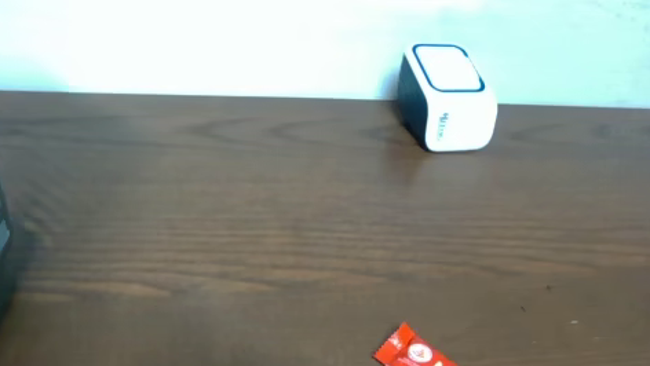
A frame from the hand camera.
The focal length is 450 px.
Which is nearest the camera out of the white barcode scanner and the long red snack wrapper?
long red snack wrapper
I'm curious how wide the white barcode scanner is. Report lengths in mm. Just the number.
119
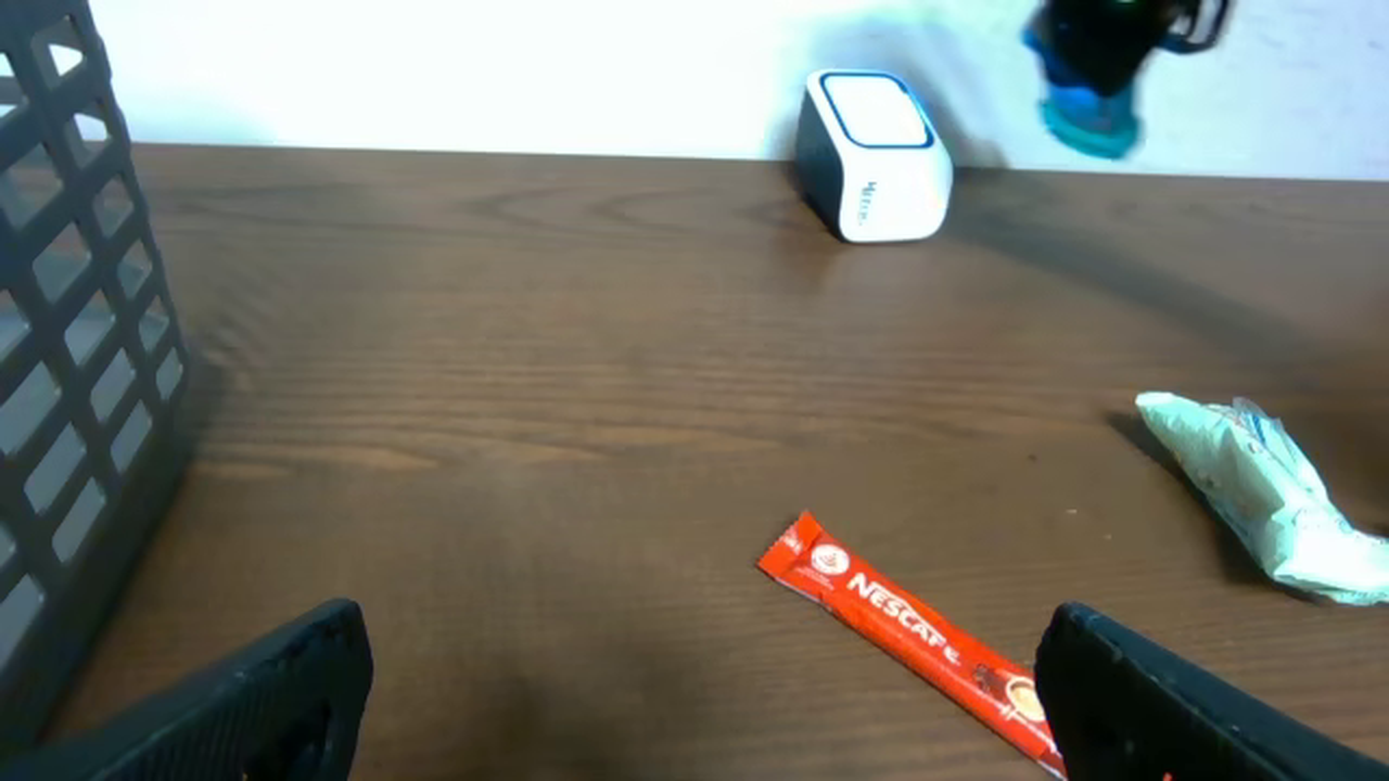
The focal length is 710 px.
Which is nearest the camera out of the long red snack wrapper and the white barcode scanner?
long red snack wrapper
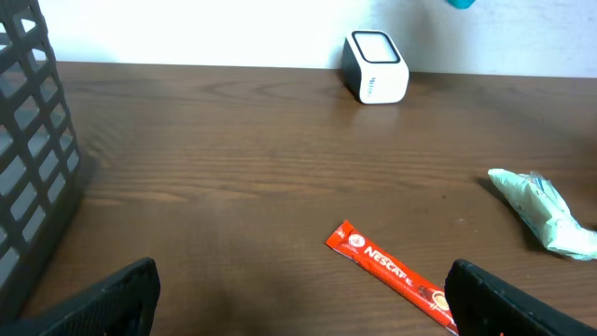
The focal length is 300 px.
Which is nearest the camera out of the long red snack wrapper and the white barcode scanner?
long red snack wrapper
